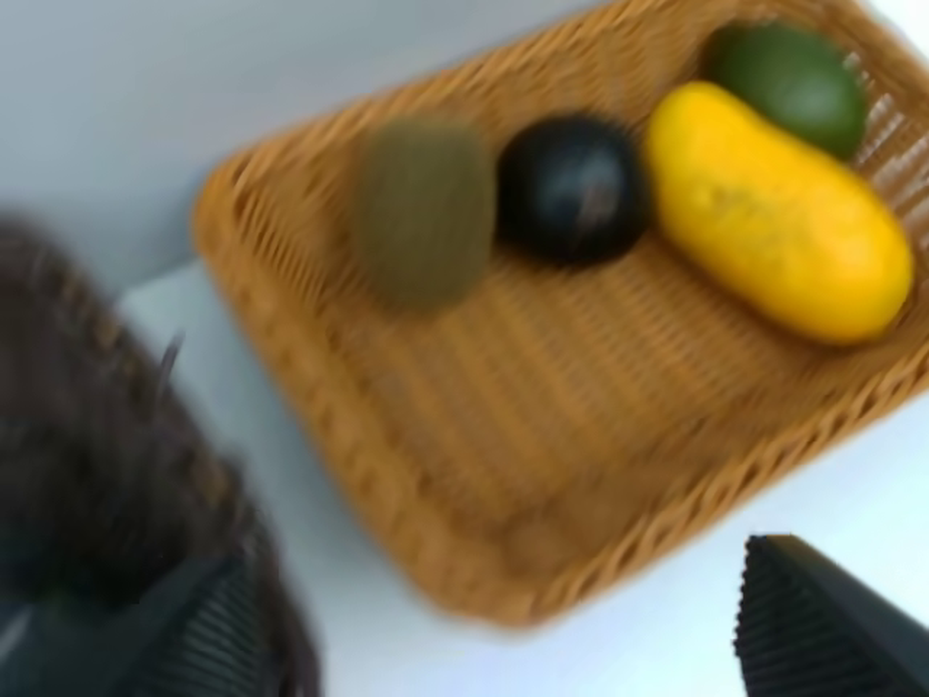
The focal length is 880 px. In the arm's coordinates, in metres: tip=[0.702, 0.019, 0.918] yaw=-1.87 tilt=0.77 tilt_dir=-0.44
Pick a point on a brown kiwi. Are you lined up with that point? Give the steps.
Brown kiwi: pixel (424, 204)
Spot straight below the gripper: (400, 639)
Gap right in the picture ≈ 0.002 m
Gap up in the picture ≈ 0.151 m
Picture right, in the arm's axes = (cos(yaw), sin(yaw)) = (cos(-1.87), sin(-1.87)) = (-0.295, -0.956)
Picture up, in the arm's axes = (-sin(yaw), cos(yaw)) = (0.956, -0.295)
Move = gap right * picture right + gap up * picture up = 0.002 * (-0.295, -0.956) + 0.151 * (0.956, -0.295) = (0.144, -0.046) m
New position = tip + move = (0.702, 0.019) + (0.144, -0.046) = (0.846, -0.027) m
Length of the move = sqrt(0.144^2 + (-0.046)^2) = 0.151 m
Lined up (within 0.02 m)? 0.151 >= 0.02, so no
